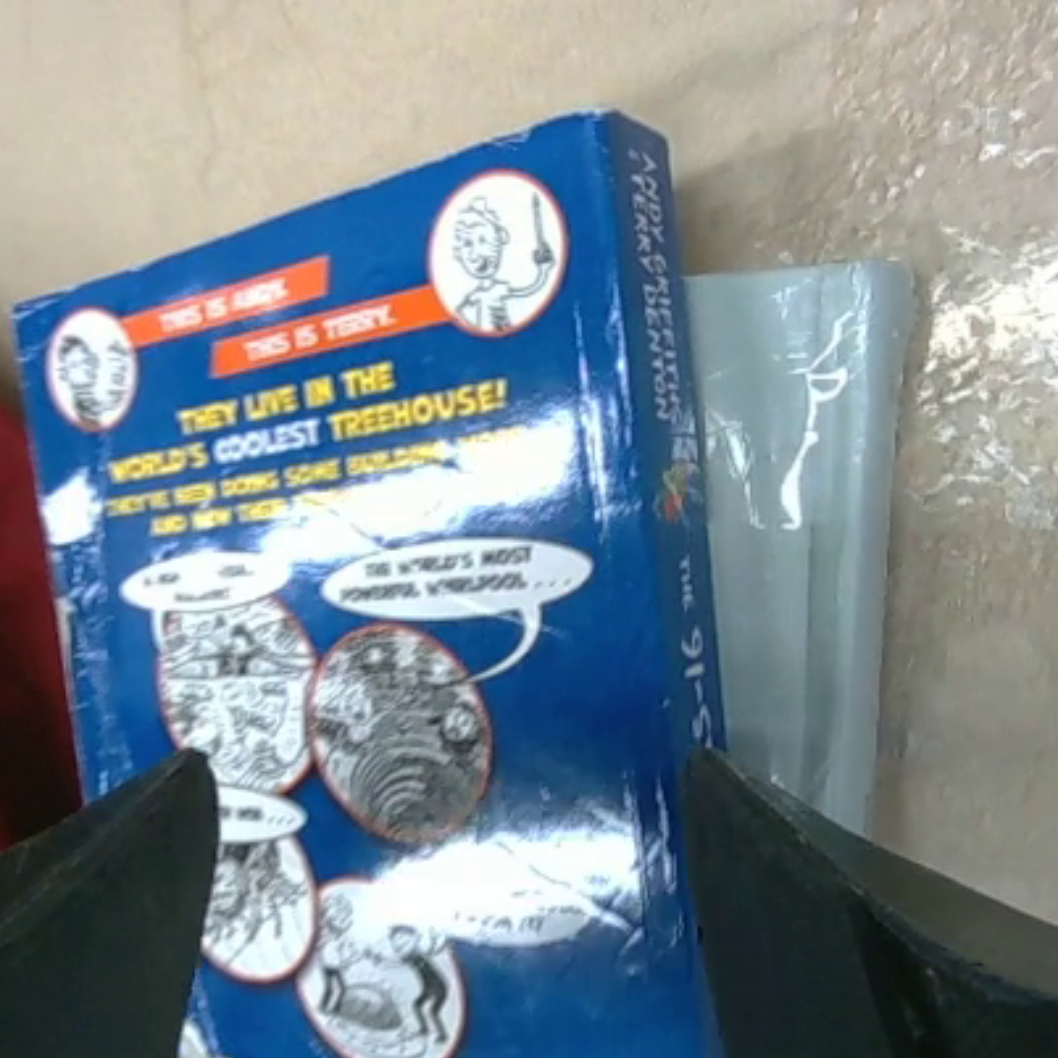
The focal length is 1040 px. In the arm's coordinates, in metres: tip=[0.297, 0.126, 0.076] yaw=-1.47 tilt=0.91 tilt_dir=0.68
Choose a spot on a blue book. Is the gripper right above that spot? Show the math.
Blue book: at (372, 446)
Spot straight below the gripper: (519, 744)
Gap right in the picture ≈ -0.026 m
Gap up in the picture ≈ 0.047 m
Picture right, in the arm's axes = (cos(yaw), sin(yaw)) = (cos(-1.47), sin(-1.47)) = (0.101, -0.995)
Picture up, in the arm's axes = (-sin(yaw), cos(yaw)) = (0.995, 0.101)
Move = gap right × picture right + gap up × picture up = -0.026 × (0.101, -0.995) + 0.047 × (0.995, 0.101) = (0.044, 0.031) m
Target = tip + move = (0.297, 0.126) + (0.044, 0.031) = (0.341, 0.157) m
Length of the move = √(0.044² + 0.031²) = 0.054 m
Lined up (within 0.02 m)? 0.054 ≥ 0.02, so no
